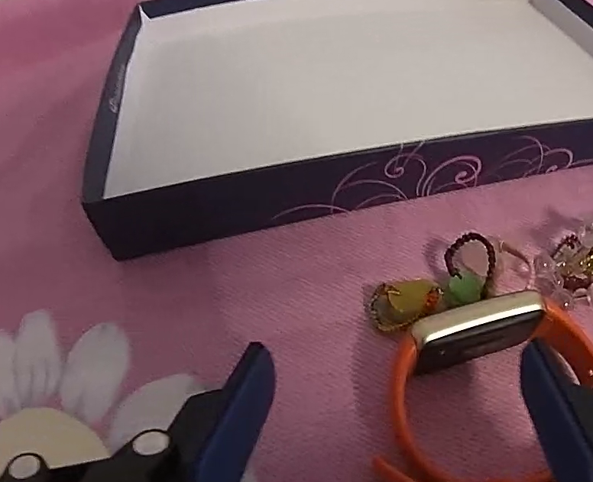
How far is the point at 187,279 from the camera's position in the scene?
170 mm

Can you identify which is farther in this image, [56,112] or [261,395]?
[56,112]

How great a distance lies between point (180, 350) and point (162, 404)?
0.020 m

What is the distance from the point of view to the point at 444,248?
0.551ft

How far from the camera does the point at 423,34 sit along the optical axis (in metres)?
0.267

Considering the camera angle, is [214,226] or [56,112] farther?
[56,112]

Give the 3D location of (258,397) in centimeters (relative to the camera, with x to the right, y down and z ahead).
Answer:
(-1.0, 3.7, 10.7)

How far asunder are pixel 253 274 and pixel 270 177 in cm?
3.5

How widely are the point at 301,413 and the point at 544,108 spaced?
0.196 metres

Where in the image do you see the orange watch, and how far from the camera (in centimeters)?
(489, 396), 13.1 centimeters

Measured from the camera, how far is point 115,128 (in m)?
0.198

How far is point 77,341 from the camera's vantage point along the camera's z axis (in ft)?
0.515

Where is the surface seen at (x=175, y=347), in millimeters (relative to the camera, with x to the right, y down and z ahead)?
(-42, 36, 153)

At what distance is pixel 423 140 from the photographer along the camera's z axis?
16.0 cm

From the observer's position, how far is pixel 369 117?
21.8 cm

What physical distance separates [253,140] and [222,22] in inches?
4.88

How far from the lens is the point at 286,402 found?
0.453 feet

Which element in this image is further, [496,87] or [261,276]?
[496,87]
